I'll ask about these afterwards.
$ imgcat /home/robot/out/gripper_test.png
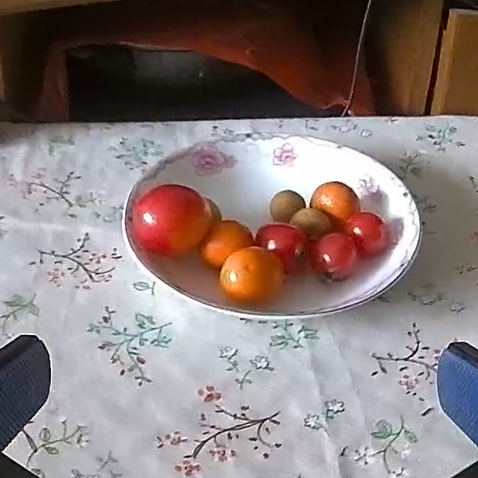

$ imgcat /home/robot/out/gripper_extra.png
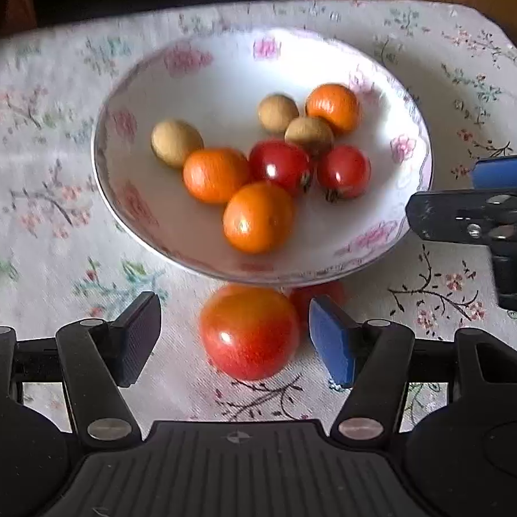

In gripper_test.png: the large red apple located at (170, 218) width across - 46 mm
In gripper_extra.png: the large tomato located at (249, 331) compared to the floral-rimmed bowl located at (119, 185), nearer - the large tomato
